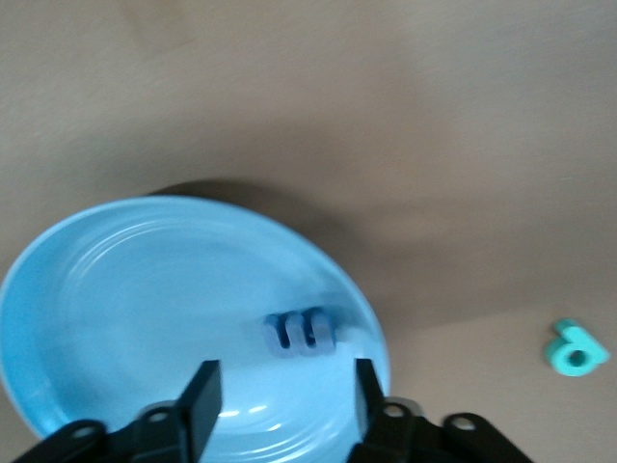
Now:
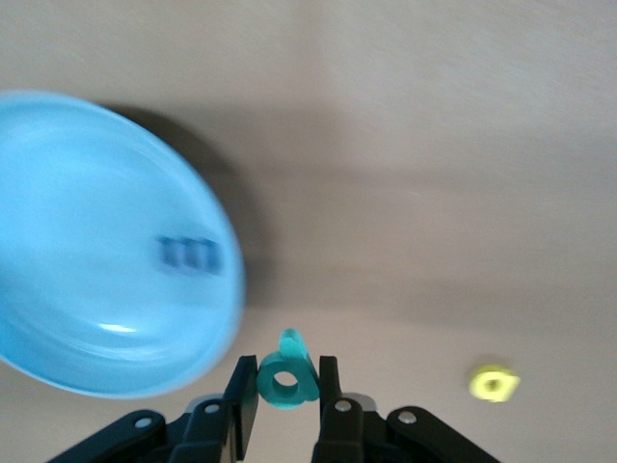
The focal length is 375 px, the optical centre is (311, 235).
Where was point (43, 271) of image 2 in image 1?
[147, 389]
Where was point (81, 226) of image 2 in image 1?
[176, 331]
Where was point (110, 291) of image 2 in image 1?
[225, 391]
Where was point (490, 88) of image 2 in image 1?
out of view
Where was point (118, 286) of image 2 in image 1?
[232, 384]
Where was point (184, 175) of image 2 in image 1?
[284, 244]
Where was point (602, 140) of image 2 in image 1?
out of view
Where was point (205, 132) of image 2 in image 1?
[293, 186]
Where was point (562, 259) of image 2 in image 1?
out of view
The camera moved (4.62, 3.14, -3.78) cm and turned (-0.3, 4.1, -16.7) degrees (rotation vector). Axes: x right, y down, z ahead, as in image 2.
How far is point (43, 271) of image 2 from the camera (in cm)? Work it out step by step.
Same point in image 1: (147, 389)
Lens distortion: small
Corrected for the turn = (147, 389) rotated by (0.3, -4.1, 16.7) degrees = (75, 333)
Disparity in y = 333 - 271 = 62 px
Pixels from centre = 333 - 235 = 98 px
Depth = (focal length · move down - pixels from centre · move ahead) / disparity = (375 · 3.14 - 98 · (-3.78)) / 62 = (1177.5 - (-370.44)) / 62 = 1547.94 / 62 = 25.0 cm
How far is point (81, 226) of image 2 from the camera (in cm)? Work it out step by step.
Same point in image 1: (176, 331)
Lens distortion: small
Corrected for the turn = (176, 331) rotated by (0.3, -4.1, 16.7) degrees = (123, 284)
Disparity in y = 284 - 226 = 58 px
Pixels from centre = 284 - 235 = 49 px
Depth = (focal length · move down - pixels from centre · move ahead) / disparity = (375 · 3.14 - 49 · (-3.78)) / 58 = (1177.5 - (-185.22)) / 58 = 1362.72 / 58 = 23.5 cm
